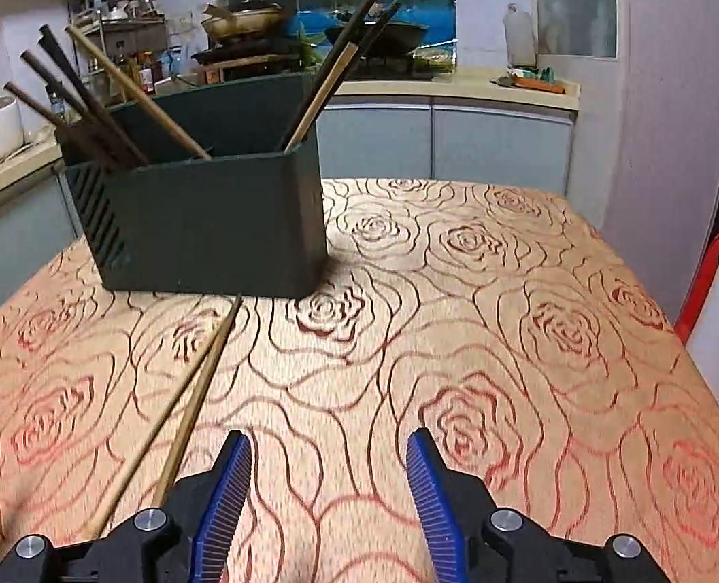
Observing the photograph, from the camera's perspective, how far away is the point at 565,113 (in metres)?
0.942

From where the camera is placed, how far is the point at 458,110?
3.276ft

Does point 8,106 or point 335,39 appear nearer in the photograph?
point 8,106

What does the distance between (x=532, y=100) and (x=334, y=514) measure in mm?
1085

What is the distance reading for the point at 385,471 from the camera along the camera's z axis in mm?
187

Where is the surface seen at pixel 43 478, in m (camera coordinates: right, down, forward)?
(-0.181, 0.102, 0.170)

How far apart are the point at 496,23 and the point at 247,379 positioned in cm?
160.4

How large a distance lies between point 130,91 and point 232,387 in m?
0.217

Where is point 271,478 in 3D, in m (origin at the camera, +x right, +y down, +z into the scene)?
(-0.042, 0.089, 0.184)

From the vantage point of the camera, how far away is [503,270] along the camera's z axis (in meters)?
0.349

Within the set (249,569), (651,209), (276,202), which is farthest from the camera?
(651,209)

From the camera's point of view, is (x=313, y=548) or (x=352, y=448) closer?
(x=313, y=548)

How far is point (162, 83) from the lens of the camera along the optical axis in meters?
1.285

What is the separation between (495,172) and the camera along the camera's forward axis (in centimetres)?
107.2

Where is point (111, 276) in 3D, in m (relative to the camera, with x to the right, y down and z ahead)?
(-0.227, -0.019, 0.338)

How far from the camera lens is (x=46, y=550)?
0.170ft

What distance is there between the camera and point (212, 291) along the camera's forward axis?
1.074 feet

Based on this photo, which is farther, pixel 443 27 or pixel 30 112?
pixel 443 27

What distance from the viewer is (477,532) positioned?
0.073 metres

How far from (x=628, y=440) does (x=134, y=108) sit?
420 millimetres

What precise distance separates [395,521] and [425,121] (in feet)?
3.410

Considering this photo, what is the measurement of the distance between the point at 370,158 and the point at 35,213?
85.1 cm

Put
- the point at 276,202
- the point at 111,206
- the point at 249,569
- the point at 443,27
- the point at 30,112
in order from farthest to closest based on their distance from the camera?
the point at 443,27
the point at 30,112
the point at 111,206
the point at 276,202
the point at 249,569
